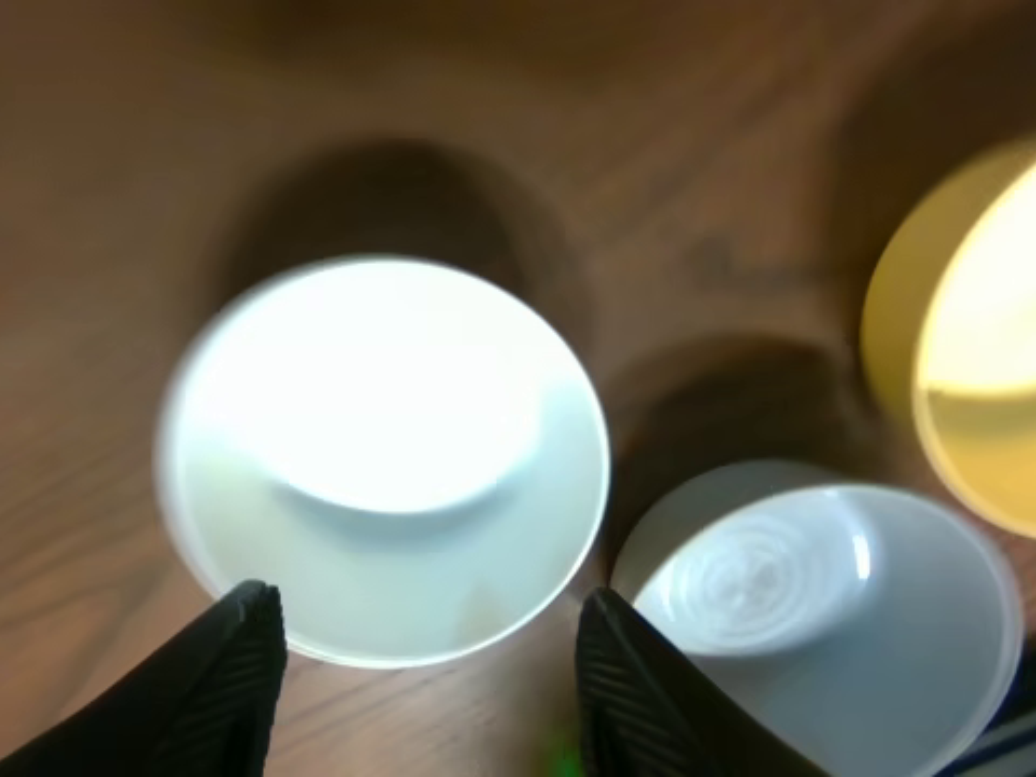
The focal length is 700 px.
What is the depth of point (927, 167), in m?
0.21
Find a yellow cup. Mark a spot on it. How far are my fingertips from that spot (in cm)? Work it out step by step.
Where the fingertips would meet: pixel (419, 642), depth ≈ 9.5 cm
Yellow cup: pixel (991, 309), depth ≈ 22.1 cm
Ahead = object depth - fingertip depth = 22.1 - 9.5 = 12.6 cm
Right of the fingertips ≈ 18.2 cm
Down from the fingertips ≈ -5.9 cm
Straight-line distance = √(ahead² + right² + down²) = √(12.6² + 18.2² + (-5.9)²) = 22.9 cm
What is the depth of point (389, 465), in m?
0.24
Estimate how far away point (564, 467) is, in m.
0.22
